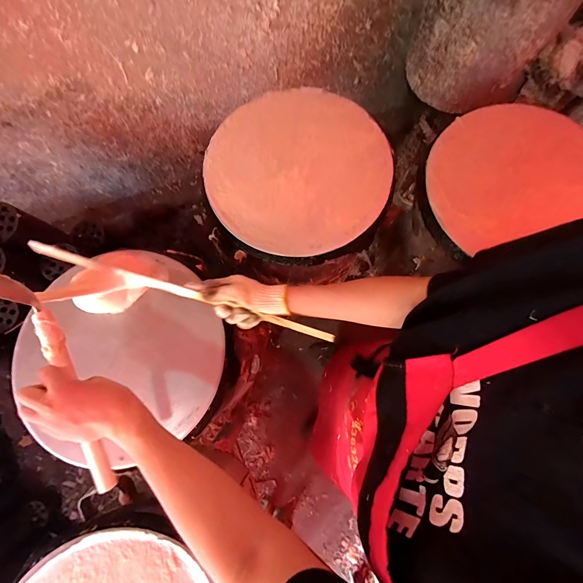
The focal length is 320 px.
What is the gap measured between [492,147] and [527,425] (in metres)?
0.63

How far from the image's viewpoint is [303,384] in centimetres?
144.4

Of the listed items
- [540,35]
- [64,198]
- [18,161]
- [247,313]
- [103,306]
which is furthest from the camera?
[64,198]

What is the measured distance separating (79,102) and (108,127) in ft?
0.38

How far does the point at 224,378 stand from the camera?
22.47 inches

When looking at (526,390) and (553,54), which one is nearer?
(526,390)

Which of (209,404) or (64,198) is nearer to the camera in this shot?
(209,404)

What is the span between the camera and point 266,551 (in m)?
0.28

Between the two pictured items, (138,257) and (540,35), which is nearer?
(138,257)

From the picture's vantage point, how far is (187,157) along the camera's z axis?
1.31 m

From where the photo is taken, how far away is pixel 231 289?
504 millimetres

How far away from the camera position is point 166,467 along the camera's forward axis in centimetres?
34.7

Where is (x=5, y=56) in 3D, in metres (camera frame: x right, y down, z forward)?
(-0.686, -0.562, 0.768)

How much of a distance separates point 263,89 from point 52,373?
1.09 meters

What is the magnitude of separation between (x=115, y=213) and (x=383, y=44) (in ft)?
4.09

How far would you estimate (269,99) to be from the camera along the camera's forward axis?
0.69 m

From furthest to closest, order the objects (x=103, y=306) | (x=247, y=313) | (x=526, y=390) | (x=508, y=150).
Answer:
(x=508, y=150), (x=103, y=306), (x=247, y=313), (x=526, y=390)

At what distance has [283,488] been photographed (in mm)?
1286

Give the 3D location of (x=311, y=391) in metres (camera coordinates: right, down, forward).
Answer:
(0.089, 0.452, 1.443)

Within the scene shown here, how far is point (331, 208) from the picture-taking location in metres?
0.63

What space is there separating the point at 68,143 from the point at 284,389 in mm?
1210

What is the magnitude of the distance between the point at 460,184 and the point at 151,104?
3.140 feet

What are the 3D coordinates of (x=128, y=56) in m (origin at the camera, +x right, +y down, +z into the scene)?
(-0.442, -0.637, 0.869)
